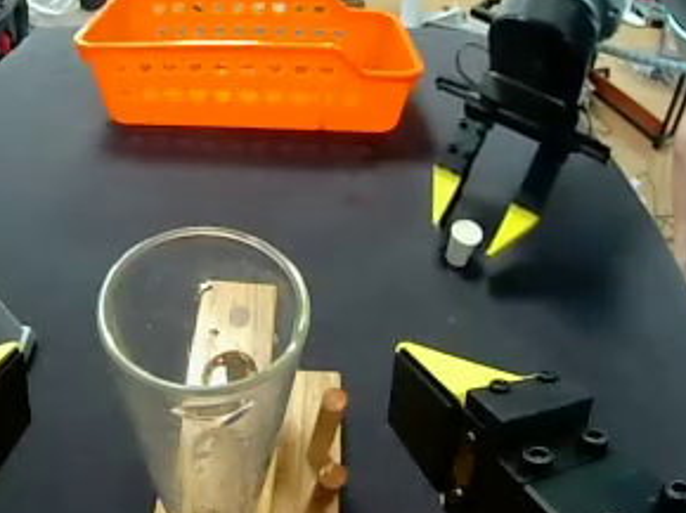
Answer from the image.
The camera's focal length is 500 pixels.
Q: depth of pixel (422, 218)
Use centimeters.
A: It's roughly 37 centimeters from the lens.
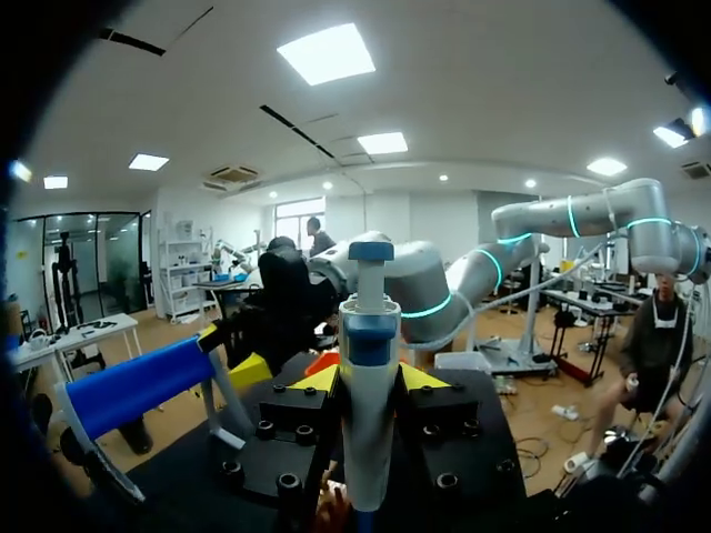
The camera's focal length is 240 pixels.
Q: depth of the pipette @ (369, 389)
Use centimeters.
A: It's roughly 9 centimeters from the lens.
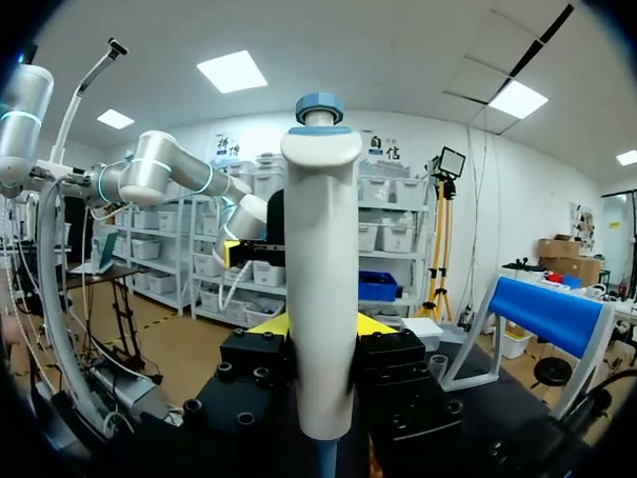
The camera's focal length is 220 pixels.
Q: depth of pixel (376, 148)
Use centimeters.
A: It's roughly 235 centimeters from the lens.
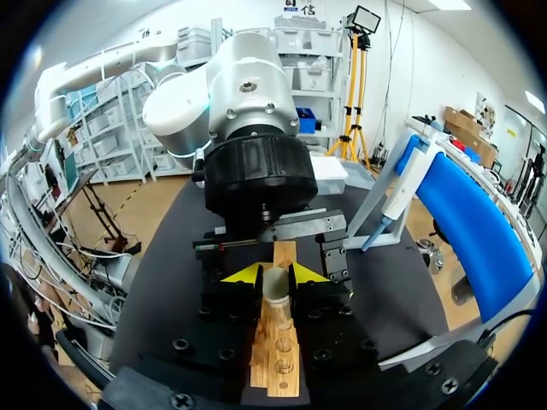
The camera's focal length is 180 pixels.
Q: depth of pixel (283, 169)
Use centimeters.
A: It's roughly 8 centimeters from the lens.
